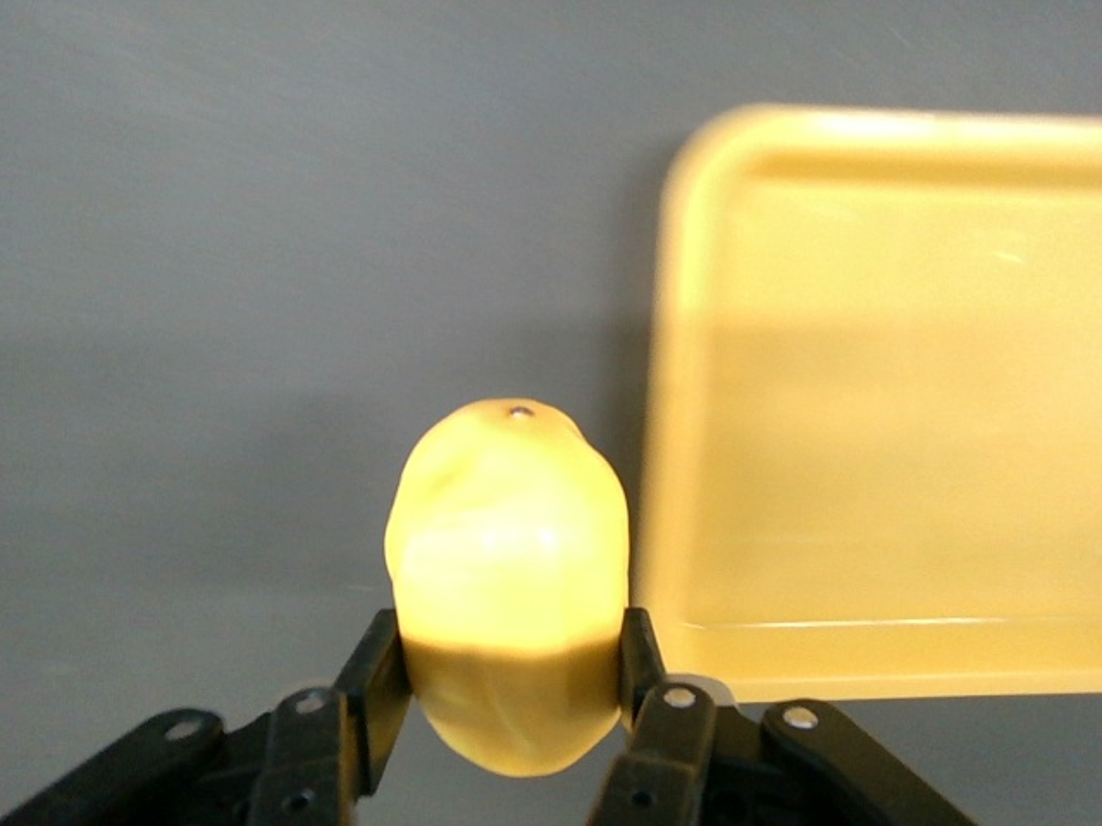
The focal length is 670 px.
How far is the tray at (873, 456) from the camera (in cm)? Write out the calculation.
Actual size ≈ 26.7 cm
Opposite edges: (866, 110), (866, 696)
Size in pixels = 696 - 110 = 586 px
Depth = focal length * actual size / size in pixels = 670 * 26.7 / 586 = 30.5 cm
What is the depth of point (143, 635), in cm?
32.4
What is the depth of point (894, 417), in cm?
31.1
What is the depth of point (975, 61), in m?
0.268
